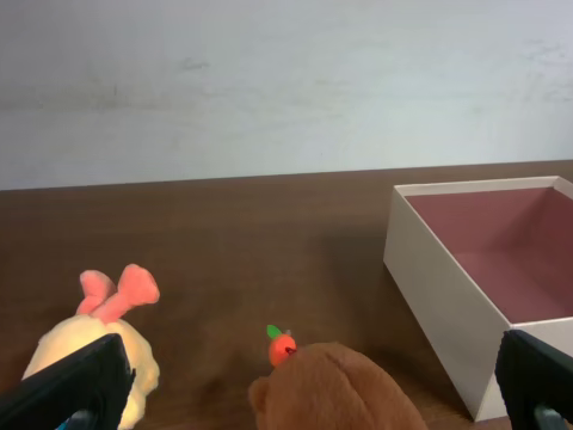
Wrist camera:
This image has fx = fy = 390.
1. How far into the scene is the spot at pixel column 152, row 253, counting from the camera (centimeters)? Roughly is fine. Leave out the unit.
45
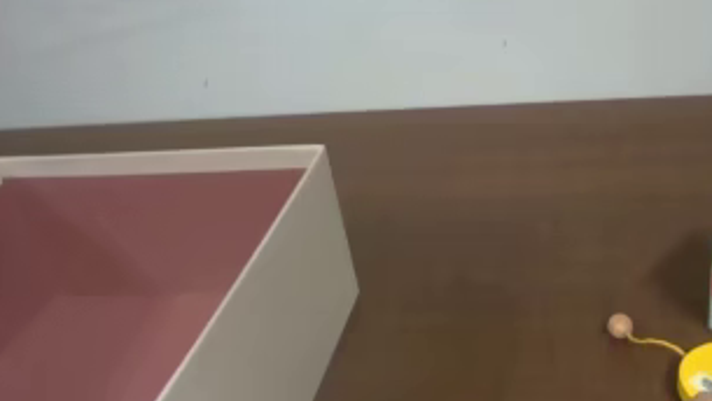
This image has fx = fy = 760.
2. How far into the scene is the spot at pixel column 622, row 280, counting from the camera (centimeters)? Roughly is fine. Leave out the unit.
39
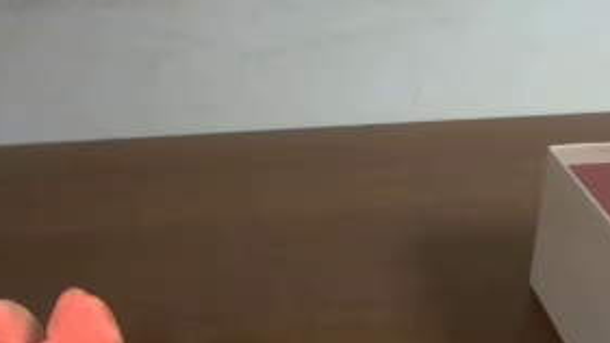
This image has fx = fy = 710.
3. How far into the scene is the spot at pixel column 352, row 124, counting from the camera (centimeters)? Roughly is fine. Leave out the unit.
64
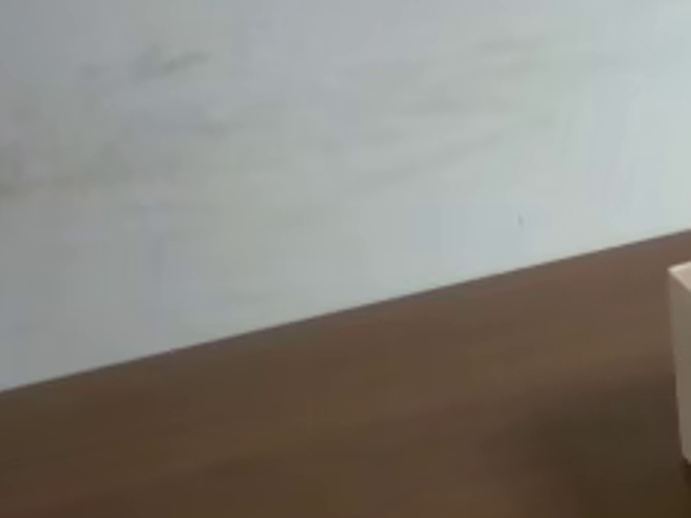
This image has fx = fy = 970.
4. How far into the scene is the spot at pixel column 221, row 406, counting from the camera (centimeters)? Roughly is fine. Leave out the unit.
56
